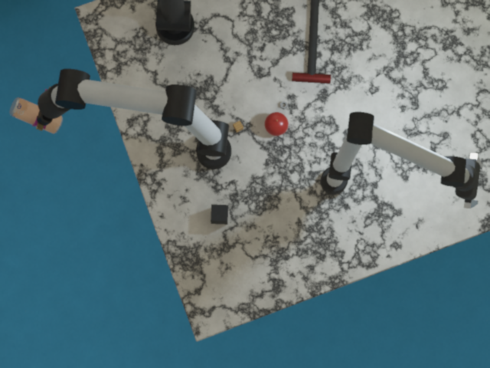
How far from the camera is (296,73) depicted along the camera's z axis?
3150mm

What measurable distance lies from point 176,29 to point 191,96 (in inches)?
18.95

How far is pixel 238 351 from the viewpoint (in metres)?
3.642

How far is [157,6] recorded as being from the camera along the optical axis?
306.0 cm

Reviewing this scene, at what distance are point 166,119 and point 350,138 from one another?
463mm

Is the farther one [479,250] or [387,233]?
[479,250]

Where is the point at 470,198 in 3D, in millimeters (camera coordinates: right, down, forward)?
(573, 36, 2806)

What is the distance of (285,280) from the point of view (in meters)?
3.049

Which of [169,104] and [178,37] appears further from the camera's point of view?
[178,37]

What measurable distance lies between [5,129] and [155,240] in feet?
2.113

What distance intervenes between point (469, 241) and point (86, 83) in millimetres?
1598

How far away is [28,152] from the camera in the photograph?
12.365 ft

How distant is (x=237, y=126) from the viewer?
10.223ft

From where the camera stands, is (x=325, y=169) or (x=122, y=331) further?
(x=122, y=331)

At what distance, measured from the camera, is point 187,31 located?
3158mm

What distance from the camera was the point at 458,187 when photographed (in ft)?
9.053

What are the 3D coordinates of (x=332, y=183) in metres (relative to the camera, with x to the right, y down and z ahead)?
(0.241, -0.001, 3.039)
